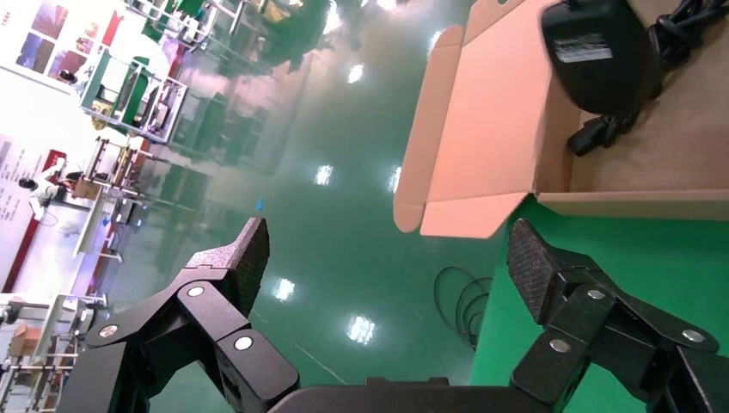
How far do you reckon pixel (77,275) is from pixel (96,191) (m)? 1.08 meters
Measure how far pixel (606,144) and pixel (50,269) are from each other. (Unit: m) The distance is about 5.61 meters.
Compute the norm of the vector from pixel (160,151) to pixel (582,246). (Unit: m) About 5.31 meters.
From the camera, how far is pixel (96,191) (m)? The depth is 4.28 meters.
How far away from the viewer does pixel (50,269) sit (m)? Approximately 4.31 meters.
